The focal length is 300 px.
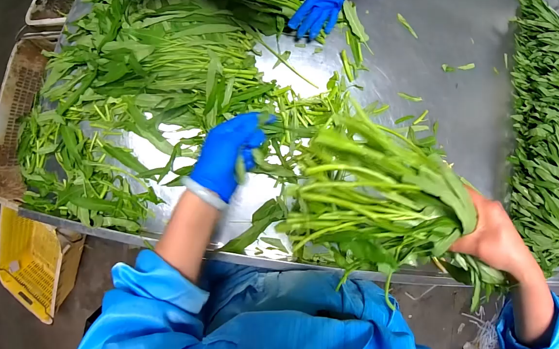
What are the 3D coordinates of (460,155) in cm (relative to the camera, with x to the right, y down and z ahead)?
(44.9, -5.8, 65.1)

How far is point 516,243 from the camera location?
25.9 cm

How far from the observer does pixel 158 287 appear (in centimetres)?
31.0

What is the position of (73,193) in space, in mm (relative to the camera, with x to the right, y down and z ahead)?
(-429, 25, 511)

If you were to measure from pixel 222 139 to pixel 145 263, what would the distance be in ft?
0.606

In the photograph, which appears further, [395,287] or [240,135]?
[395,287]

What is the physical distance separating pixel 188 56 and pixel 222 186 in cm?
27.9

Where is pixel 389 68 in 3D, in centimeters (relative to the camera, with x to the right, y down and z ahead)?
(24.5, -24.9, 62.2)

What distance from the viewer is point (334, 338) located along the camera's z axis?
242 millimetres

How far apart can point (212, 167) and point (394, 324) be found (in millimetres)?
338

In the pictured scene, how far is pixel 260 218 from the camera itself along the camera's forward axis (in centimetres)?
58.7

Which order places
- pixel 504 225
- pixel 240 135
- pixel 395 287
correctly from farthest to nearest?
pixel 395 287, pixel 240 135, pixel 504 225

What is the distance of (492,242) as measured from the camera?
0.884 feet

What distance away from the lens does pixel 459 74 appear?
0.644m

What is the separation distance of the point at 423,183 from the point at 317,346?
200 millimetres

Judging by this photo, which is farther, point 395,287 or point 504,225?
point 395,287

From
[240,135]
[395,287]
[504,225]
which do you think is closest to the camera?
[504,225]

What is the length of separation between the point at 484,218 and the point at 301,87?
16.99 inches

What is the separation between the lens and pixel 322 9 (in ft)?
1.767

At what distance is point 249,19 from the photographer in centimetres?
55.1

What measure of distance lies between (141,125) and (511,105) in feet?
3.207

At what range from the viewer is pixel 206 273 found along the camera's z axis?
61.3cm
